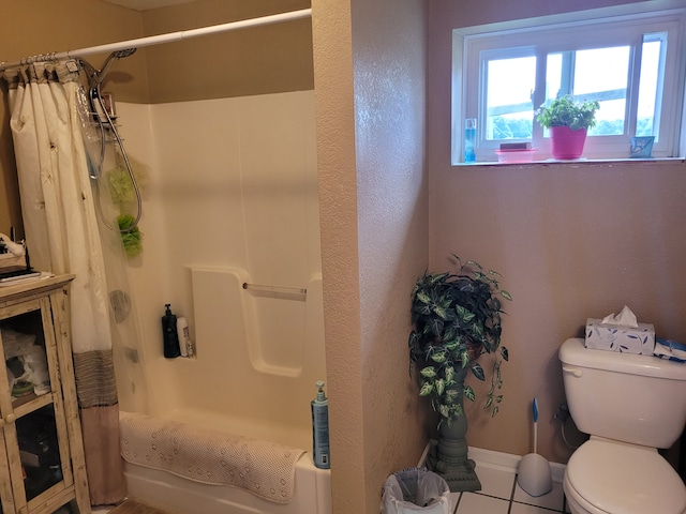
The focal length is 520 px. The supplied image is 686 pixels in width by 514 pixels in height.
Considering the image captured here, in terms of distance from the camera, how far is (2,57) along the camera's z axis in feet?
6.56

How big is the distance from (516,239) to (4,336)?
6.39ft

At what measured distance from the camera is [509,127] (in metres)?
2.27

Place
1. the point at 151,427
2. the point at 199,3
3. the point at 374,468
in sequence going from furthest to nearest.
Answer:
the point at 199,3 > the point at 151,427 > the point at 374,468

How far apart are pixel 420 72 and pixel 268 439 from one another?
179 centimetres

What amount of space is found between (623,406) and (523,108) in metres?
1.25

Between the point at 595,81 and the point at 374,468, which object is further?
the point at 595,81

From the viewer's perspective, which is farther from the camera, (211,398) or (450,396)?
(211,398)

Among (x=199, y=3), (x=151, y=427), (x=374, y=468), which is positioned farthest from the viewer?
(x=199, y=3)

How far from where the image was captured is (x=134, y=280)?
2.60 metres

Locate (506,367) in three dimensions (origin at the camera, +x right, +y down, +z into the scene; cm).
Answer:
(71, 48, 224)

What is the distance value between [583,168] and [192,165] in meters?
1.78

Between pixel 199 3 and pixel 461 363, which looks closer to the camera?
pixel 461 363

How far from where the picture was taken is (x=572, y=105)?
6.72ft

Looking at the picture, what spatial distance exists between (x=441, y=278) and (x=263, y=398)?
3.69 ft

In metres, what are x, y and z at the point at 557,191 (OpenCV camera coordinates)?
(0.84, -0.26, 2.03)

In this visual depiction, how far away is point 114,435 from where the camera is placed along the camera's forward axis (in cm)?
207

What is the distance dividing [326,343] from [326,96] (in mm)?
734

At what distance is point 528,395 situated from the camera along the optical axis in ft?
7.29

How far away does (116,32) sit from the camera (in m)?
2.46

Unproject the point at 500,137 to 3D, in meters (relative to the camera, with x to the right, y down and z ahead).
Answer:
(0.69, -0.53, 2.29)

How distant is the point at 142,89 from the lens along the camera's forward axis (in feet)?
8.52

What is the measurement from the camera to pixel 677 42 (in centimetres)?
194
